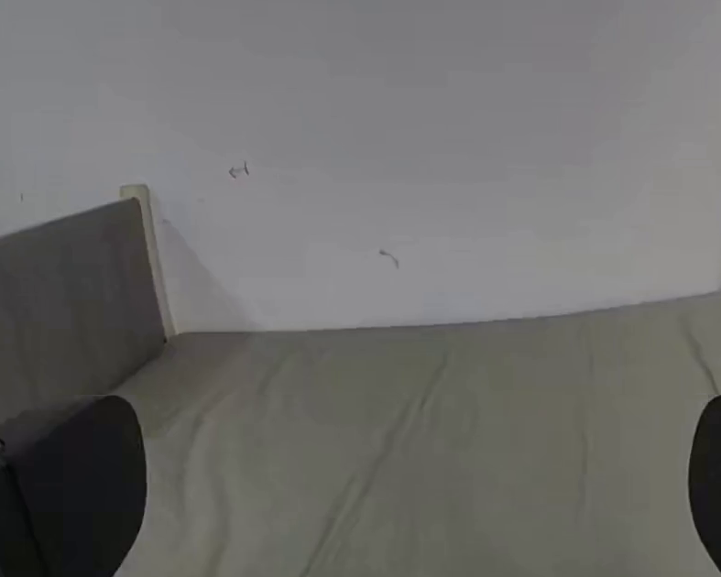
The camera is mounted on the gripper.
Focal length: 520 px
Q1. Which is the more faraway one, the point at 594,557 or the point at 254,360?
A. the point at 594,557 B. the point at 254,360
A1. B

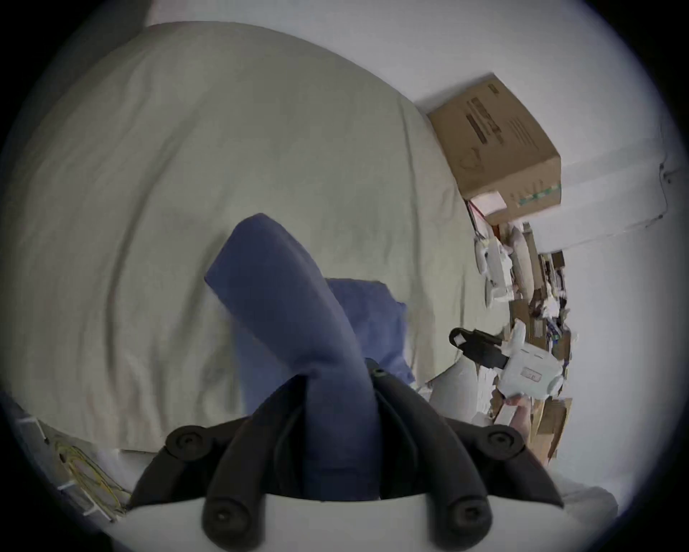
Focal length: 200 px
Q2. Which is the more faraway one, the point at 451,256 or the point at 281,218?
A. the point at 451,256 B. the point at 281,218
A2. A

